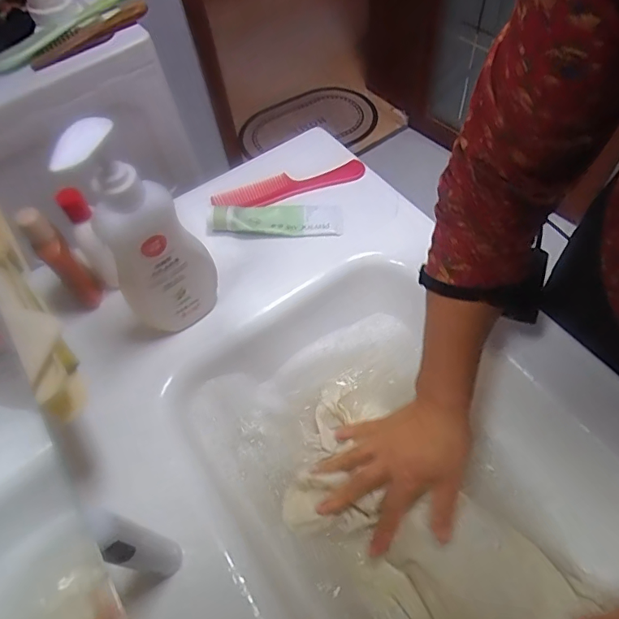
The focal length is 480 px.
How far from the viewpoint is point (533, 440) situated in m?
0.50

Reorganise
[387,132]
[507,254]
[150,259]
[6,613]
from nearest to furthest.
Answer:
1. [507,254]
2. [150,259]
3. [6,613]
4. [387,132]

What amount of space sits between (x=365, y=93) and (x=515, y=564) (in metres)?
1.83

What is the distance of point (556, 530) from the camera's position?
47.2 centimetres

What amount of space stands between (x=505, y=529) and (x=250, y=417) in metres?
0.29

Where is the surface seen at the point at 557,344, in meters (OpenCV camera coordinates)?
(0.259, 0.037, 0.492)

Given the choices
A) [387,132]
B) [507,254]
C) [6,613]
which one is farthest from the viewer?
[387,132]

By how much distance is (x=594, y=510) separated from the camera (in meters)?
0.46

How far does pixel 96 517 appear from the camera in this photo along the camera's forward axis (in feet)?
1.45

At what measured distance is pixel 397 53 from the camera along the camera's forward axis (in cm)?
165.8

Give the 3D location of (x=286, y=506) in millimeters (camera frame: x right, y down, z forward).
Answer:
(-24, 206, 507)

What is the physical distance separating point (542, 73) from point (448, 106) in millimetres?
1607

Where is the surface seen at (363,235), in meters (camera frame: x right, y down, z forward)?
(0.068, -0.094, 0.600)

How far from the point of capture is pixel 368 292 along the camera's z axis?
594 mm

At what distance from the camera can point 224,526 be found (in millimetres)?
476

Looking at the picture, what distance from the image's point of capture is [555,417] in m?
0.49

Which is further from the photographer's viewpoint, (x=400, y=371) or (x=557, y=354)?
(x=400, y=371)

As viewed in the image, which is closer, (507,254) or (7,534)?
(507,254)

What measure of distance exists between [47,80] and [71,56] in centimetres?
4.0

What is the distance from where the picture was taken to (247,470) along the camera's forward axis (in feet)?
1.72

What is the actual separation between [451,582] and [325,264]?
0.36 m

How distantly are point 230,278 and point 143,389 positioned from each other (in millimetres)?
169

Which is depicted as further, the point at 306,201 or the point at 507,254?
the point at 306,201
